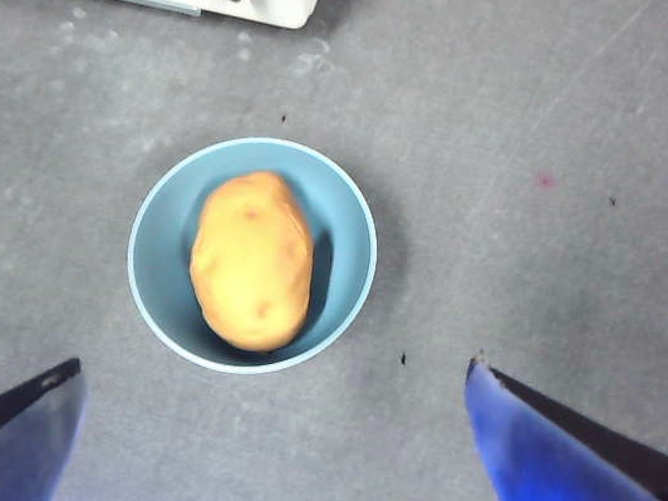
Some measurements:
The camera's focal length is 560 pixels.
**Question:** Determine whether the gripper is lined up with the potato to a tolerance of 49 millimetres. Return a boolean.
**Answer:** True

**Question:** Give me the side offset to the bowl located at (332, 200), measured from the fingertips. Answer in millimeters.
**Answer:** 30 to the right

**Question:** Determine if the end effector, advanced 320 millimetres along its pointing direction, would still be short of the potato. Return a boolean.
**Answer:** False

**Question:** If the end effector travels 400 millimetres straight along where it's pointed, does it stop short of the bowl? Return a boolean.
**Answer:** False

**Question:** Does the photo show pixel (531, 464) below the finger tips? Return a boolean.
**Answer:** True

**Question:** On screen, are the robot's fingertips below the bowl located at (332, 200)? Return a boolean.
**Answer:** True

